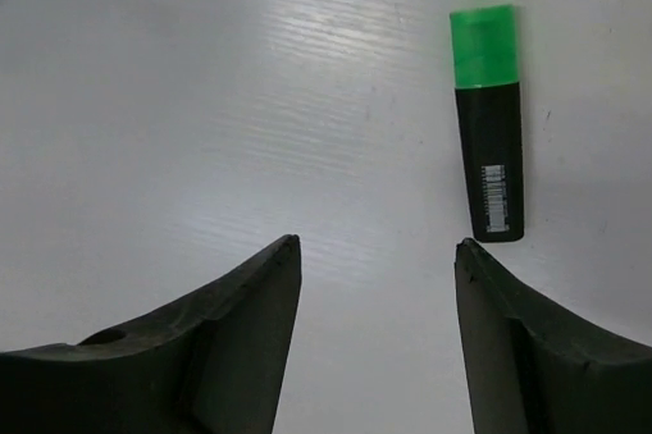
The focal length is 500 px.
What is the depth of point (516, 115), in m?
0.215
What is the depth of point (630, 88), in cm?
21.4
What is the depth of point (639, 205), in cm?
22.7
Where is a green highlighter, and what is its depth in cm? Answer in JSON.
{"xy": [484, 40], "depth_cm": 20.7}
